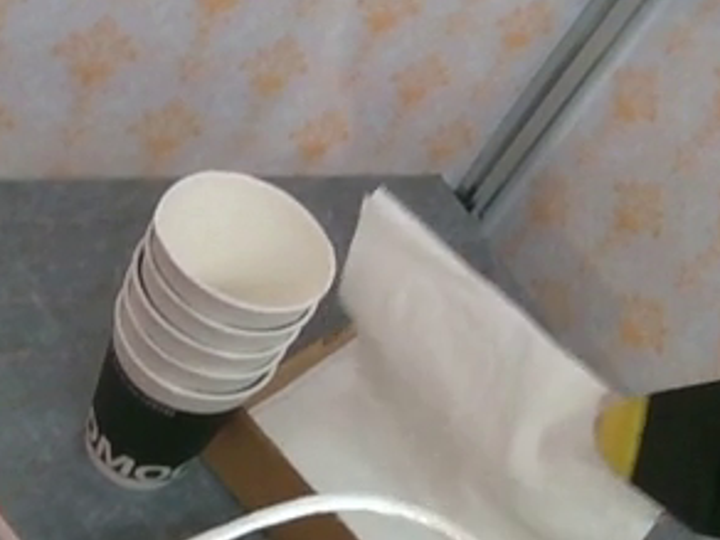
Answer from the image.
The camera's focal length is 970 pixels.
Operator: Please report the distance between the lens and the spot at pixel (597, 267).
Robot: 871 mm.
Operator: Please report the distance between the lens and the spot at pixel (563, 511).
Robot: 438 mm.
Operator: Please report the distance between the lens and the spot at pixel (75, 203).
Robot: 670 mm.
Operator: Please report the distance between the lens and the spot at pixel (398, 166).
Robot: 887 mm.
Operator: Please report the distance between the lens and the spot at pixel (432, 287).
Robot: 459 mm.
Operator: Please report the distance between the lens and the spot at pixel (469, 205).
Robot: 946 mm.
